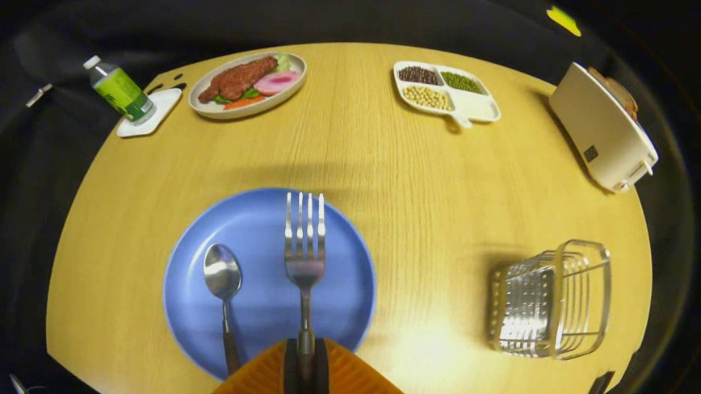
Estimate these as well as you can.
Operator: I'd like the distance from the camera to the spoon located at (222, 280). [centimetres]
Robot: Around 21.7cm.
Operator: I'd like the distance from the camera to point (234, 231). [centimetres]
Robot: Around 24.9cm.
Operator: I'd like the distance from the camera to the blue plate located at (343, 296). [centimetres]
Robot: Around 21.5cm.
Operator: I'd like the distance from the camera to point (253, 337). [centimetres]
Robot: Around 19.4cm.
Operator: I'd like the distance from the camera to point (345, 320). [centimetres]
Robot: Around 20.2cm.
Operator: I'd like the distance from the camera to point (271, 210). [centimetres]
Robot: Around 25.8cm.
